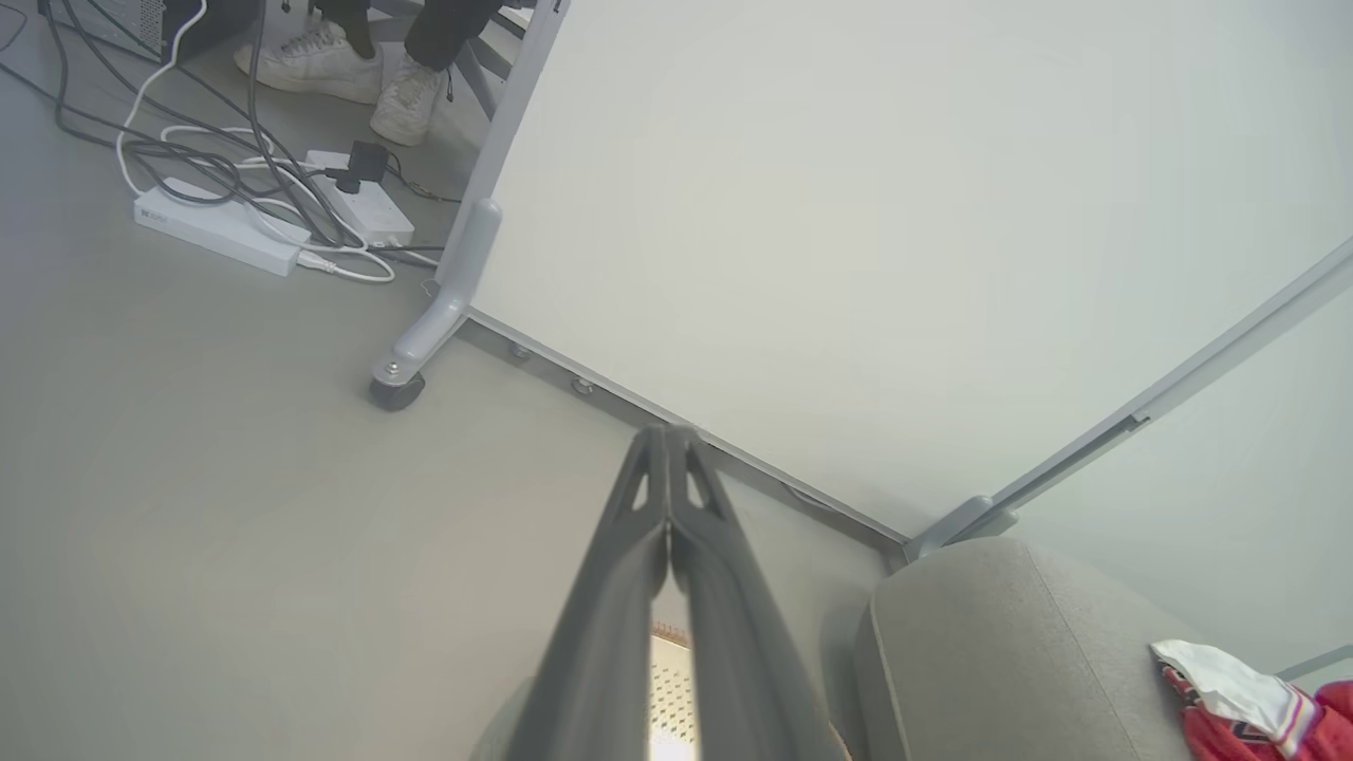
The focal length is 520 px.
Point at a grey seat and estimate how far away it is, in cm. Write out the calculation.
Pixel: (1007, 669)
Opposite edges: (856, 649), (1147, 649)
Size in the image = 1147 − 856 = 291 px
Actual size ≈ 31.5 cm
Depth = focal length × actual size / size in the image = 520 × 31.5 / 291 = 56.3 cm
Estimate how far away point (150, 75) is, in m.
0.838
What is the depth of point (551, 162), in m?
0.633
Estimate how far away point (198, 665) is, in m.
0.395
